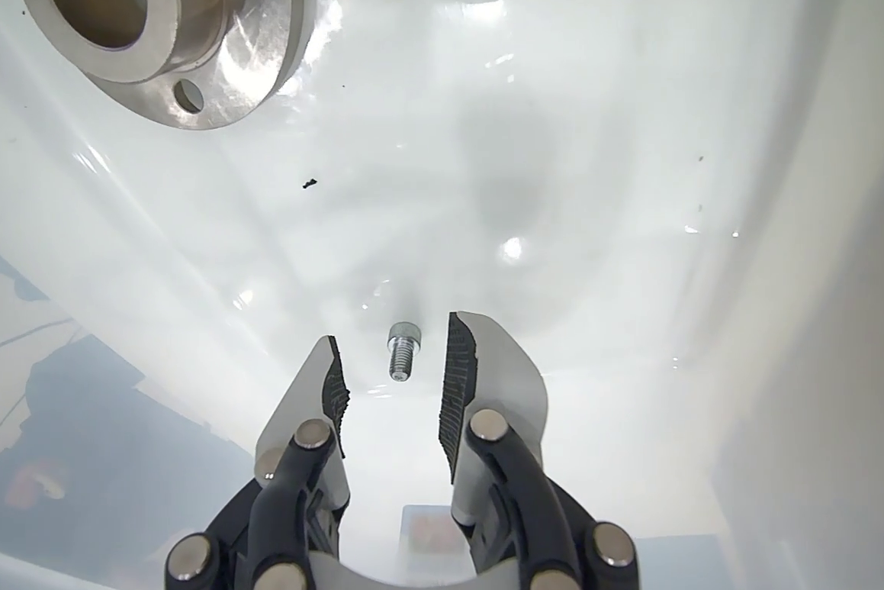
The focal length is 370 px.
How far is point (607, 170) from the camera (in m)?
0.09
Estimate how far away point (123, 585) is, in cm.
10.1
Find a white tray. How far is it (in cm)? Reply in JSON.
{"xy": [639, 185], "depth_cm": 9.2}
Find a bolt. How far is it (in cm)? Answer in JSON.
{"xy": [403, 353], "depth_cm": 13.5}
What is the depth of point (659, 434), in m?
0.18
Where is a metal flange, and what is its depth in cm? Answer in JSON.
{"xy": [212, 85], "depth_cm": 7.6}
